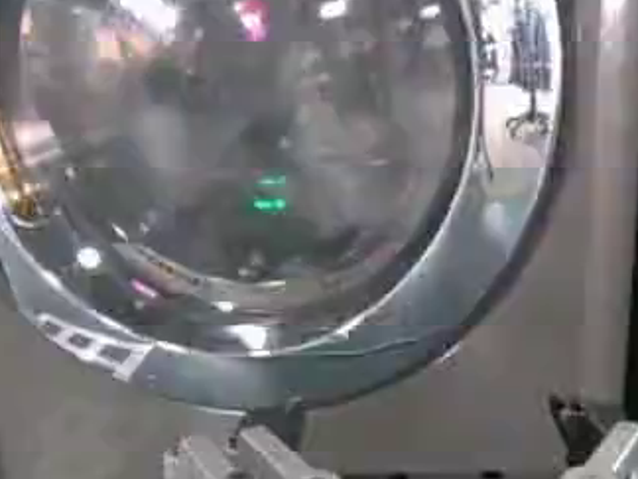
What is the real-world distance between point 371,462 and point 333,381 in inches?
5.52

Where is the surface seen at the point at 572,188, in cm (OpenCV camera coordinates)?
(22.7, -4.6, 56.3)

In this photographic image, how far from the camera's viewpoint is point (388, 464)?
0.687 m

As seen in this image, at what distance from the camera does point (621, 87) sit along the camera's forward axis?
0.539 meters

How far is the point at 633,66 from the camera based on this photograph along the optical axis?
53.8 centimetres

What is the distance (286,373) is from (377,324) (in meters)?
0.100

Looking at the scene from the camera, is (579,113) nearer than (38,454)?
Yes

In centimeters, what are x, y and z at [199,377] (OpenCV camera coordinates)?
(-11.1, 13.2, 63.8)

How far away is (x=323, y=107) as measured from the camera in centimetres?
59.4

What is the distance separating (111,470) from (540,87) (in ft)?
1.909

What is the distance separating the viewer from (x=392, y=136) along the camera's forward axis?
584 millimetres

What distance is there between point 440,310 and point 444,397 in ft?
0.418

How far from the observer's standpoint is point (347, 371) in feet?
1.992

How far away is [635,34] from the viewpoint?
0.530 meters

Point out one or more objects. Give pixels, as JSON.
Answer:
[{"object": "dryer door", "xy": [229, 121]}]

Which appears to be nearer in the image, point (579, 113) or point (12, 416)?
point (579, 113)

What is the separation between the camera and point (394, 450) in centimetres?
68.1
